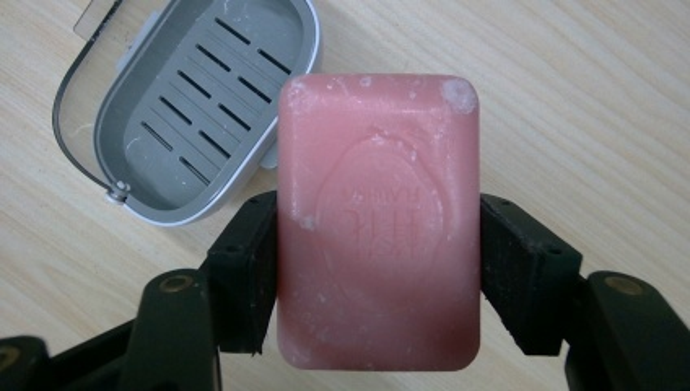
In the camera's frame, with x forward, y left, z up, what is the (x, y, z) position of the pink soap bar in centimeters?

(8.3, -0.8, 1.5)

